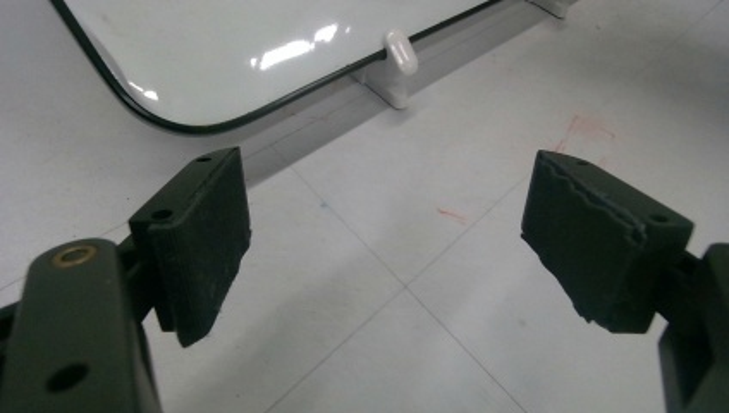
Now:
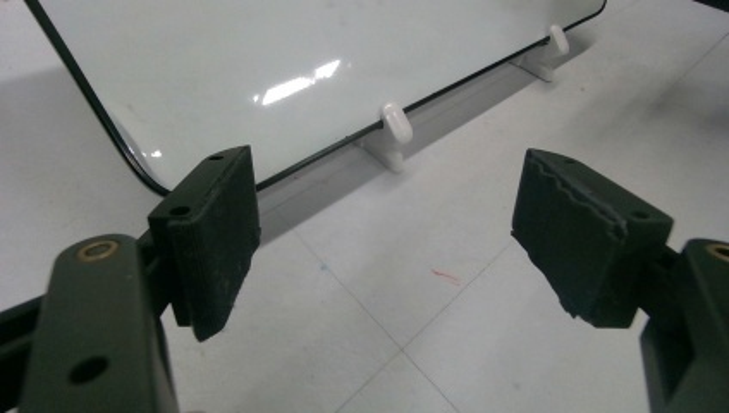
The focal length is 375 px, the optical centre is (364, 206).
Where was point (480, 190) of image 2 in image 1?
[488, 129]
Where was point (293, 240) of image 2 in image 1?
[291, 177]
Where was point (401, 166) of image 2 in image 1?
[405, 102]
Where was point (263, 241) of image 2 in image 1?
[260, 178]
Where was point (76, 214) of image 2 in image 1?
[58, 148]
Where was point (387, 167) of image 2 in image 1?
[391, 104]
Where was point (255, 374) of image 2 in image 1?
[254, 309]
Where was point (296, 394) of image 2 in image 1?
[297, 329]
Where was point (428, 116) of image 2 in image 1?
[435, 51]
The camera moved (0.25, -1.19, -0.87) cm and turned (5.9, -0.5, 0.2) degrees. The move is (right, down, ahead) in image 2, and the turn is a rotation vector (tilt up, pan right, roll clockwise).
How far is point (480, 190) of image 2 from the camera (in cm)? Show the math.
Match in image 1: (488, 129)
Lens distortion: small
Corrected for the turn = (488, 129) rotated by (-5.9, 0.5, -0.2) degrees = (489, 168)
Parallax in y = 168 - 190 = -22 px
Pixels from centre = 168 - 206 = -38 px
Depth = (focal length · move down - pixels from centre · move ahead) / parallax = (375 · (-1.19) - (-38) · (-0.87)) / (-22) = (-446.25 - 33.06) / (-22) = -479.31 / (-22) = 21.8 cm
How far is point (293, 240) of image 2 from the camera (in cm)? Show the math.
Match in image 1: (291, 177)
Lens distortion: small
Corrected for the turn = (291, 177) rotated by (-5.9, 0.5, -0.2) degrees = (295, 216)
Parallax in y = 216 - 240 = -24 px
Pixels from centre = 216 - 206 = 10 px
Depth = (focal length · move down - pixels from centre · move ahead) / parallax = (375 · (-1.19) - 10 · (-0.87)) / (-24) = (-446.25 - (-8.7)) / (-24) = -437.55 / (-24) = 18.2 cm
